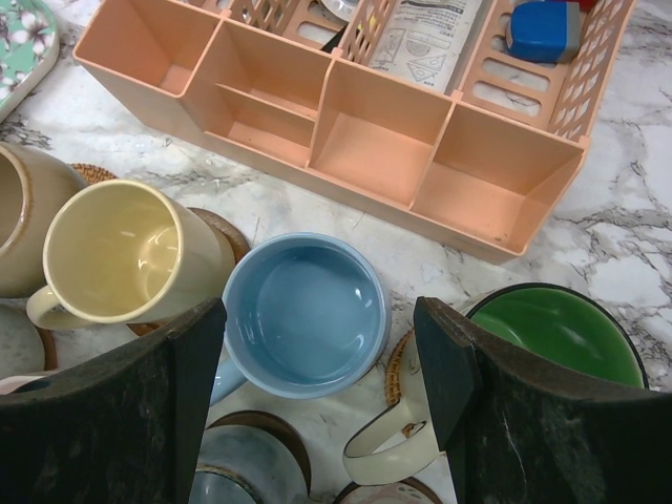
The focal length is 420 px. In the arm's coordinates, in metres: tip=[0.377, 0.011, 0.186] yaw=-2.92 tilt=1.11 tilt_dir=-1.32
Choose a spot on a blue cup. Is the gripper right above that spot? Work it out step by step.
Blue cup: pixel (307, 305)
Where the gripper would land: (335, 327)
Gap right in the image ≈ -0.021 m
Gap up in the image ≈ 0.017 m
Image right, in the arm's axes = (cos(yaw), sin(yaw)) = (cos(-2.92), sin(-2.92)) = (-0.976, -0.220)
Image up, in the arm's axes = (-sin(yaw), cos(yaw)) = (0.220, -0.976)
Move = gap right * image right + gap up * image up = -0.021 * (-0.976, -0.220) + 0.017 * (0.220, -0.976) = (0.024, -0.012) m
Target = tip + move = (0.377, 0.011) + (0.024, -0.012) = (0.401, -0.001) m
Distance to move = sqrt(0.024^2 + (-0.012)^2) = 0.027 m
Lined up (within 0.02 m)? 0.027 >= 0.02, so no
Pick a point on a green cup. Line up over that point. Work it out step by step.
Green cup: pixel (547, 319)
Where the gripper would land: (335, 327)
Gap right in the image ≈ 0.126 m
Gap up in the image ≈ 0.000 m
Image right, in the arm's axes = (cos(yaw), sin(yaw)) = (cos(-2.92), sin(-2.92)) = (-0.976, -0.220)
Image up, in the arm's axes = (-sin(yaw), cos(yaw)) = (0.220, -0.976)
Move = gap right * image right + gap up * image up = 0.126 * (-0.976, -0.220) + 0.000 * (0.220, -0.976) = (-0.123, -0.028) m
Target = tip + move = (0.377, 0.011) + (-0.123, -0.028) = (0.254, -0.017) m
Distance to move = sqrt((-0.123)^2 + (-0.028)^2) = 0.126 m
Already lined up (within 0.02 m)? 0.126 >= 0.02, so no
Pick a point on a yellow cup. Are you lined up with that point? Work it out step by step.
Yellow cup: pixel (129, 257)
Where the gripper would land: (335, 327)
Gap right in the image ≈ -0.149 m
Gap up in the image ≈ 0.050 m
Image right, in the arm's axes = (cos(yaw), sin(yaw)) = (cos(-2.92), sin(-2.92)) = (-0.976, -0.220)
Image up, in the arm's axes = (-sin(yaw), cos(yaw)) = (0.220, -0.976)
Move = gap right * image right + gap up * image up = -0.149 * (-0.976, -0.220) + 0.050 * (0.220, -0.976) = (0.156, -0.016) m
Target = tip + move = (0.377, 0.011) + (0.156, -0.016) = (0.533, -0.005) m
Distance to move = sqrt(0.156^2 + (-0.016)^2) = 0.157 m
Lined up (within 0.02 m)? 0.157 >= 0.02, so no
